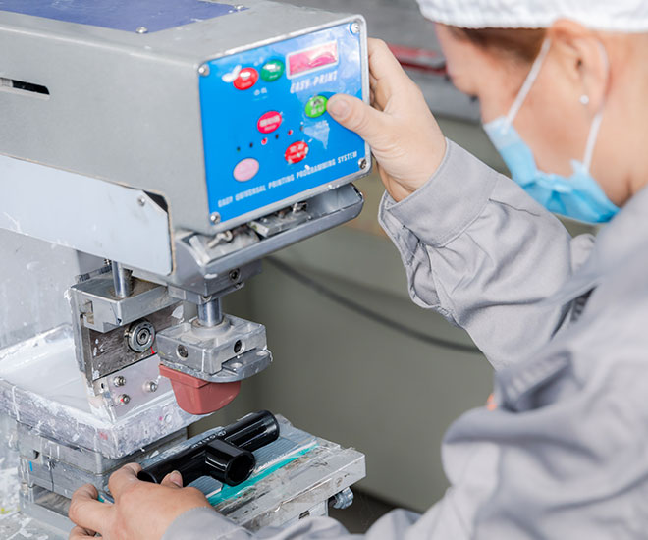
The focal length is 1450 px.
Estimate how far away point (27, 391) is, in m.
1.651
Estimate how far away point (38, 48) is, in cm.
140.5
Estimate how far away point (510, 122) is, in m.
1.416
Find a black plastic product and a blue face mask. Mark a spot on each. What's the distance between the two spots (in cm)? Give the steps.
Black plastic product: at (221, 453), depth: about 161.4 cm
Blue face mask: at (545, 184), depth: about 144.6 cm
Gap across the image: about 44.3 cm
Depth gap = 161.4 - 144.6 = 16.8 cm
Straight-line distance = sqrt(gap across the image^2 + depth gap^2) = sqrt(44.3^2 + 16.8^2) = 47.4 cm
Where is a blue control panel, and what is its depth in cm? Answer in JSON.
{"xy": [279, 122], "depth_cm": 138.5}
